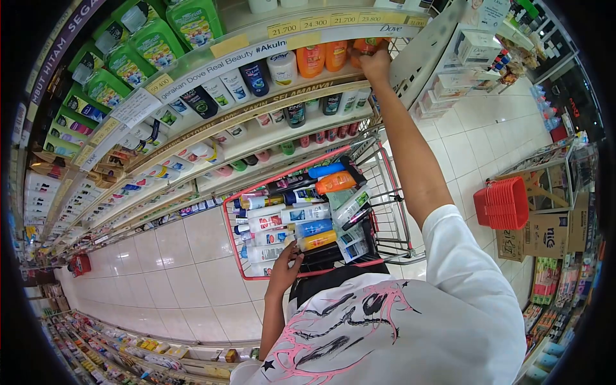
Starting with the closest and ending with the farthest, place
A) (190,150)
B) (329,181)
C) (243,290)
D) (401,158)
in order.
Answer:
(401,158) < (190,150) < (329,181) < (243,290)

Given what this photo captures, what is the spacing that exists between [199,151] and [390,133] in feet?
1.851

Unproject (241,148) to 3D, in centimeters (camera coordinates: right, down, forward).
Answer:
(-27.3, -16.1, 73.3)

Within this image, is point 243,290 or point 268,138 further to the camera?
point 243,290

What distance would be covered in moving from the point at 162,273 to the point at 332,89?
7.228 feet

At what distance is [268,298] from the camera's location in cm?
43.7

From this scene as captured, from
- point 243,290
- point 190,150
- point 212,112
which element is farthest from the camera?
point 243,290

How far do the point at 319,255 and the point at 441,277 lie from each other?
506 mm

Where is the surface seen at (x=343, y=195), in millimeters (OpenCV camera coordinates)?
(115, 21, 678)

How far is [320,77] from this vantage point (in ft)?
1.489

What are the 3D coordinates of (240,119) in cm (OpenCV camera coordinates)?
(-18.3, -18.2, 47.0)

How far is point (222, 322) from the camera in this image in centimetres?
140.8

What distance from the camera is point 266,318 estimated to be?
40.5cm

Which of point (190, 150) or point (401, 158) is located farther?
point (190, 150)

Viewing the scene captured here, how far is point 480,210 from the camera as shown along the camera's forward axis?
1479 millimetres

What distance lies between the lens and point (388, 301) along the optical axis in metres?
0.246

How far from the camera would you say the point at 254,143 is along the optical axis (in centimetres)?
73.4

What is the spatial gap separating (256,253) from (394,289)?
1.538ft

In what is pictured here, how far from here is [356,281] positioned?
1.450 feet

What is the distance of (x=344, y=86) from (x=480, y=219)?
2.013m

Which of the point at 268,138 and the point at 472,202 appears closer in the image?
the point at 268,138

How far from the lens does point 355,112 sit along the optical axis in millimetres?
708

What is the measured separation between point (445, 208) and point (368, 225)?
0.454m
